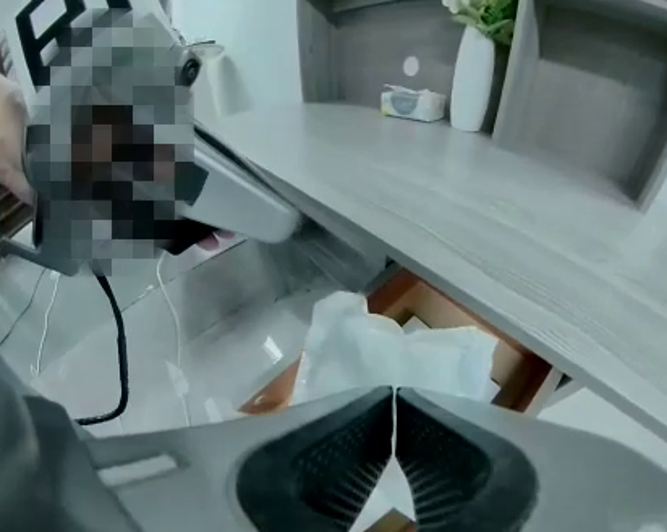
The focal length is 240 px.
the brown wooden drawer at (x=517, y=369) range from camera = 7.4 inches.
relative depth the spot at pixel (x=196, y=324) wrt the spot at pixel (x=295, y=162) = 26.7 inches.
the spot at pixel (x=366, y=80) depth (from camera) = 24.0 inches.
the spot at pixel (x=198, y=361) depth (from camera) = 35.3 inches.
